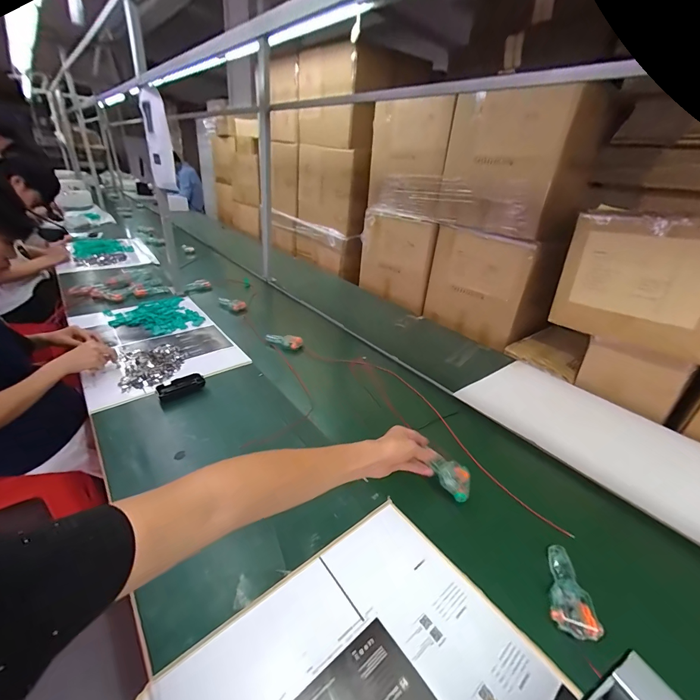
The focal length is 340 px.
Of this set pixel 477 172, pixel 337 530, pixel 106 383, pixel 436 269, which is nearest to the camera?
pixel 337 530

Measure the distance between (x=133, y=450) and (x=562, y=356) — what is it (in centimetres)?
137.0

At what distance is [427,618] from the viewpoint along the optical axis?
1.515ft

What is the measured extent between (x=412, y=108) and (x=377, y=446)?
147.0cm

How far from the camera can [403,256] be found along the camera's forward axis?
65.70 inches

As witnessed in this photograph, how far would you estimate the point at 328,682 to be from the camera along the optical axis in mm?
401

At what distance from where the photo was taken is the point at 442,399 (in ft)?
3.06

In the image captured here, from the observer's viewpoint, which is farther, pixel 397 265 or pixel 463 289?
pixel 397 265

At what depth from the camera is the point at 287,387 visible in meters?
1.14

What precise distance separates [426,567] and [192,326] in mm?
1014

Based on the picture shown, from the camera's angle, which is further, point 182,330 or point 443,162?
point 443,162

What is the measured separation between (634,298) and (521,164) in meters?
0.60

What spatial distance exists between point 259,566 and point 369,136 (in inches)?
71.45

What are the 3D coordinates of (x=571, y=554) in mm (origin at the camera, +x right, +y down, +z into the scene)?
(433, 399, 656)

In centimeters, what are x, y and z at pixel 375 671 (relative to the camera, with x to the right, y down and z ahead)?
(3.1, 39.4, 41.1)

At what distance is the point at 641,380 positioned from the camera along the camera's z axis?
3.313 ft

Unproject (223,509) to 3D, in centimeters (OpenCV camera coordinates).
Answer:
(-13.5, 17.0, 35.9)

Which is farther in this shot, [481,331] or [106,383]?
[481,331]

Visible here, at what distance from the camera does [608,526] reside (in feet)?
2.16

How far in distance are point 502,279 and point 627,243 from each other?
1.523 feet

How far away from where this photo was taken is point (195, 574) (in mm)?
474

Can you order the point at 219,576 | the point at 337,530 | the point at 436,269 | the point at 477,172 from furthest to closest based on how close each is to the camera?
the point at 436,269 > the point at 477,172 > the point at 337,530 > the point at 219,576

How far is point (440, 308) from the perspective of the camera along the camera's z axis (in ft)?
5.31
